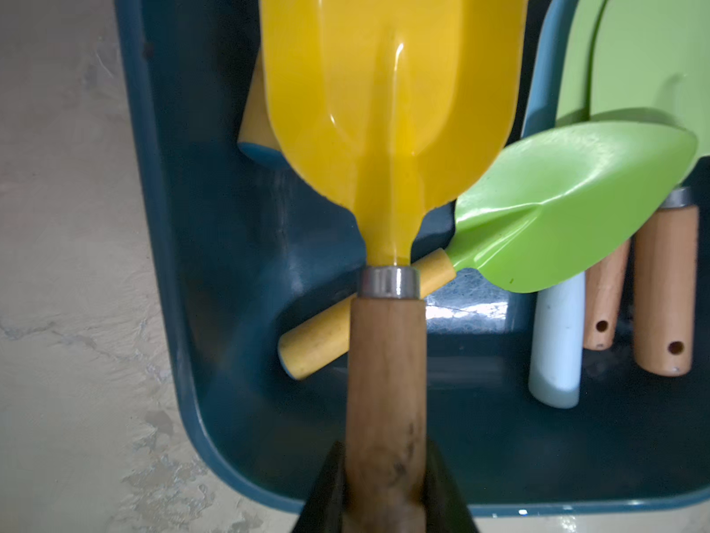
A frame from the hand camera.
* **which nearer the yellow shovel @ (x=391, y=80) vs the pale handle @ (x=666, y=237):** the yellow shovel
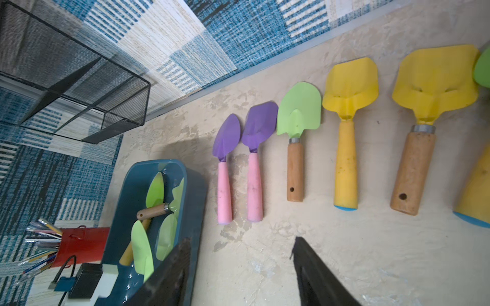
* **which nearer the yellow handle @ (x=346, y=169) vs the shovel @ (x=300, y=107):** the yellow handle
